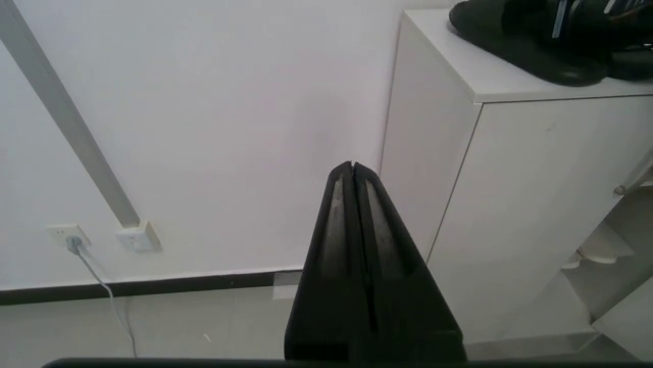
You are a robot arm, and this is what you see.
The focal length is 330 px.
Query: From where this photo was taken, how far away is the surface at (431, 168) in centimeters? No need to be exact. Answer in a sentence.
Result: The range from the camera to the surface at (431, 168) is 48 cm.
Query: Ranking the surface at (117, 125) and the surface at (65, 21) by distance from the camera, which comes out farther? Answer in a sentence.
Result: Seen from the camera, of the surface at (117, 125) and the surface at (65, 21) the further one is the surface at (117, 125).
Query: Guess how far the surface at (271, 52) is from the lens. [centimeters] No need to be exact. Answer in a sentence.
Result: The z-distance from the camera to the surface at (271, 52) is 59 cm.
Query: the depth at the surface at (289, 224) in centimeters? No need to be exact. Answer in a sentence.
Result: The surface at (289, 224) sits 89 cm from the camera.
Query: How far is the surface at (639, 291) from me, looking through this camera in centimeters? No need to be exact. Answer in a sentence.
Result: The depth at the surface at (639, 291) is 72 cm.
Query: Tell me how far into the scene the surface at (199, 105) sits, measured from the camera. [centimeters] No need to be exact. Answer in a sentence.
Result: From where the picture was taken, the surface at (199, 105) is about 64 cm away.
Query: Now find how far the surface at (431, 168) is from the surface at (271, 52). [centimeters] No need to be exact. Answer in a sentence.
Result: The distance from the surface at (271, 52) to the surface at (431, 168) is 35 cm.
